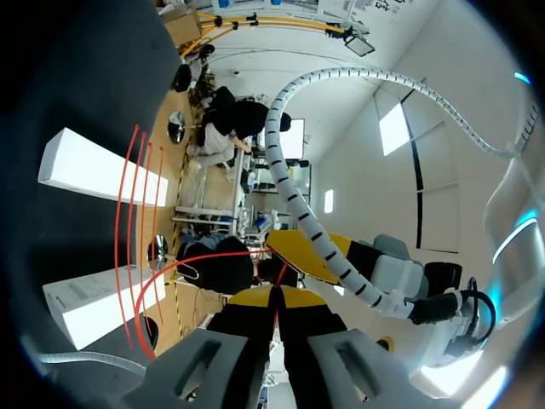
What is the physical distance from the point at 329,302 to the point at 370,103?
14.119 feet

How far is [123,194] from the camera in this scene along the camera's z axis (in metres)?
0.209

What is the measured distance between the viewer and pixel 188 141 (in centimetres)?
193.9

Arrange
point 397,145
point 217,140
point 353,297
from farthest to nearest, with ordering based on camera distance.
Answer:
point 353,297 > point 397,145 > point 217,140

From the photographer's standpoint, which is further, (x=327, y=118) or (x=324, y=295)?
(x=324, y=295)

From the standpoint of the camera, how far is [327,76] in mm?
107

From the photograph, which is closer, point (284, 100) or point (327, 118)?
point (284, 100)

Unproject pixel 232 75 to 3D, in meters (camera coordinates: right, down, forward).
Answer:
(-0.690, -2.040, 2.142)

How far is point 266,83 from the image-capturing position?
2368 mm

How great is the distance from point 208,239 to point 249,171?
34.02 inches

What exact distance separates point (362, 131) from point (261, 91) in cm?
196.2

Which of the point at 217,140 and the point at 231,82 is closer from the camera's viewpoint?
the point at 217,140

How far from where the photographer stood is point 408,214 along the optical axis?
5.467ft

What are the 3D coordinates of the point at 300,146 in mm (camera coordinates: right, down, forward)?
(306, -812, 2272)

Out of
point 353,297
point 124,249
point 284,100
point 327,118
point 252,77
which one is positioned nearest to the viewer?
point 284,100

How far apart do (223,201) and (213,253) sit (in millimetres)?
2671

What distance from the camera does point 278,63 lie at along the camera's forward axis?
75.61 inches

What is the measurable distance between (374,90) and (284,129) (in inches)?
79.37

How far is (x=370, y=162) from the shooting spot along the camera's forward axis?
2.642 meters

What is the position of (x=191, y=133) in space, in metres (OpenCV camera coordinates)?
(-1.090, -0.952, 1.954)

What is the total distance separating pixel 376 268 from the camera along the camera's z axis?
0.083 meters

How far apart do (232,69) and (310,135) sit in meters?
2.577

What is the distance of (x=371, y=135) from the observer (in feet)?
8.275
